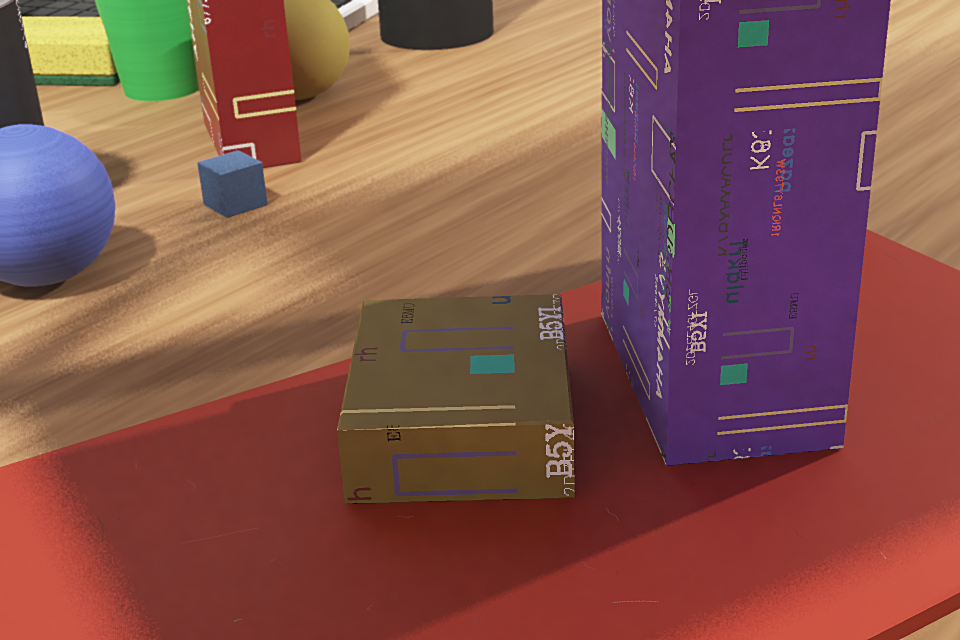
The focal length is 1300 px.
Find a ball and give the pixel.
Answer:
(50, 206)

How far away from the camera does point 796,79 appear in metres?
0.347

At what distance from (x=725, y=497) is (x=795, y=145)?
106mm

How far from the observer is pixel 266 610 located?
34.9cm

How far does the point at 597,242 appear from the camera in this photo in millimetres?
564

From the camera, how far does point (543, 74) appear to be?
780 millimetres

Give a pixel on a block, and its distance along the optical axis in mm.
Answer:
[232, 183], 600 mm

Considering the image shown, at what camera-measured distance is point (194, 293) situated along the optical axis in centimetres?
53.6

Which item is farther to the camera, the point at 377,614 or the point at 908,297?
the point at 908,297

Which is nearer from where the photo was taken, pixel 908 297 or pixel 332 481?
pixel 332 481

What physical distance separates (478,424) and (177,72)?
0.458 metres

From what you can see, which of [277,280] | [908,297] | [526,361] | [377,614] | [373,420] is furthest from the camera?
[277,280]

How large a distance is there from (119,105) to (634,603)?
526 mm

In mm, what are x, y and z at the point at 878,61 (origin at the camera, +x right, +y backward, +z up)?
(106, -347, 69)

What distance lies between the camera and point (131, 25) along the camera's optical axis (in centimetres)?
73.9

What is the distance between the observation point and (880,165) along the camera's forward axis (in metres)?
0.629

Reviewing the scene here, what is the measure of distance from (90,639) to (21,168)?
0.763 feet

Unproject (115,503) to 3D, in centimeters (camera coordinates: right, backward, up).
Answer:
(-11.1, -39.6, -5.6)

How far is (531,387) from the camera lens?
0.393 metres
